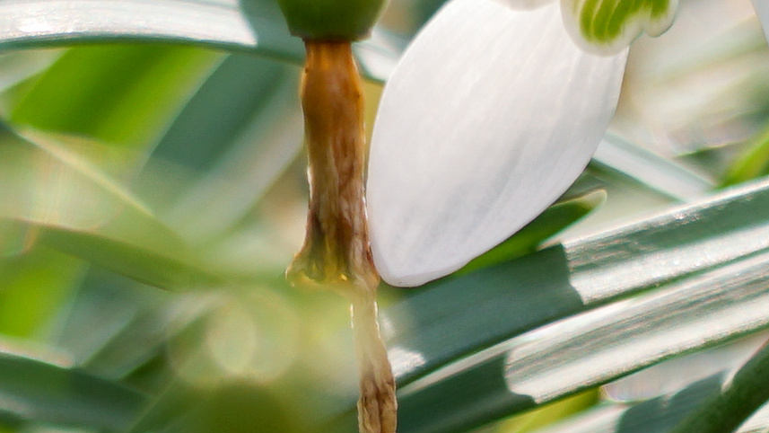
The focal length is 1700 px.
Is the outer white petal near column 478, row 133 less than 180 millimetres away from where the picture was taken?
yes

Give me the range from the camera to the strap-shaped leaf near column 712, row 305. Give it in millimeters.
97 millimetres

Tell me the distance between the camera and the spot at column 620, row 298. Give it in millimeters.
95 millimetres

how far away is the spot at column 415, row 204 from the camera in this shot
Give it in millimeters.
91 millimetres

How far is the strap-shaped leaf near column 712, row 305 from the outer white petal near column 478, row 133 (millimeters)?
17 millimetres

Can you tell if the spot at column 373, row 229 is more than 200 millimetres away from the camera?
no

distance the spot at column 431, row 315 and the spot at column 415, row 204
Give it in millimeters.
8 millimetres

